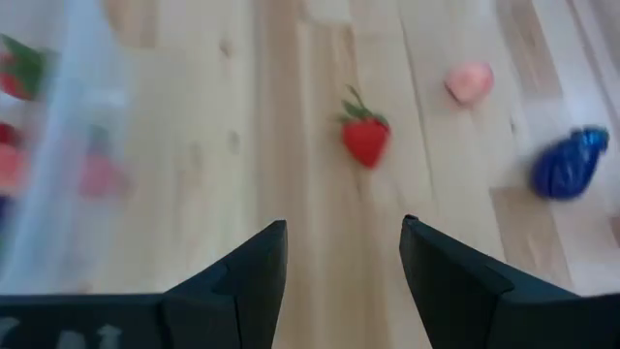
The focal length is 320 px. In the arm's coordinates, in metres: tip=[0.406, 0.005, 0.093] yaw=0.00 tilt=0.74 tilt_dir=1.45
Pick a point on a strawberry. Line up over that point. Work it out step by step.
Strawberry: at (22, 62)
Where the gripper would land: (314, 264)
Gap right in the image ≈ -0.178 m
Gap up in the image ≈ 0.111 m
Image right, in the arm's axes = (cos(yaw), sin(yaw)) = (cos(0.00), sin(0.00)) = (1.000, 0.000)
Image up, in the arm's axes = (-sin(yaw), cos(yaw)) = (0.000, 1.000)
Move = gap right × image right + gap up × image up = -0.178 × (1.000, 0.000) + 0.111 × (0.000, 1.000) = (-0.178, 0.111) m
Target = tip + move = (0.406, 0.005) + (-0.178, 0.111) = (0.228, 0.116) m
Distance to move = √((-0.178)² + 0.111²) = 0.210 m
Lined up before the move (within 0.02 m)? 0.210 ≥ 0.02, so no
